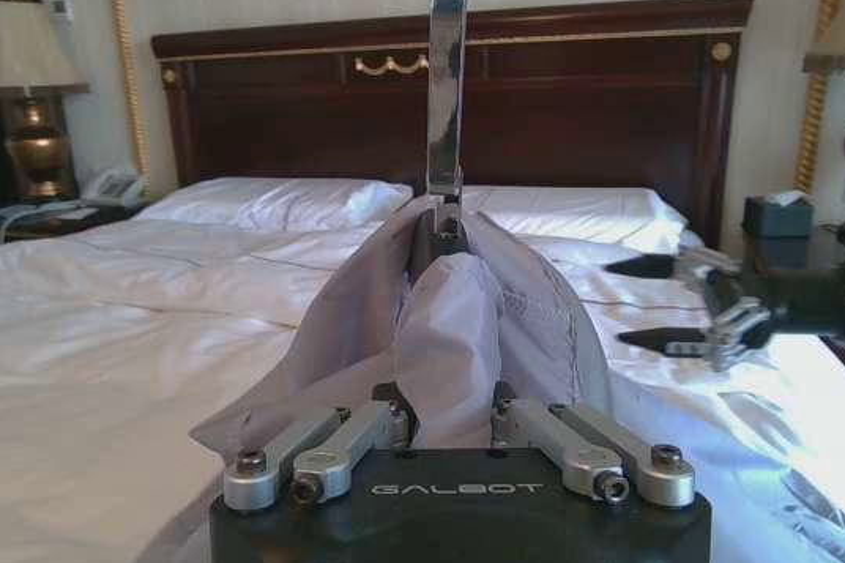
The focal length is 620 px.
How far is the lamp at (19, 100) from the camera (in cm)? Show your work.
True span ≈ 61.6 cm
Edge pixels: (13, 167), (30, 3)
Apparent span = √((30 − 13)² + (167 − 3)²) = 165 px
Depth = focal length × true span ÷ apparent span = 620 × 61.6 ÷ 165 = 231.5 cm
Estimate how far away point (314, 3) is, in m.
2.093
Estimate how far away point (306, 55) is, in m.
2.099
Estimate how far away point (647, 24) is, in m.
1.721
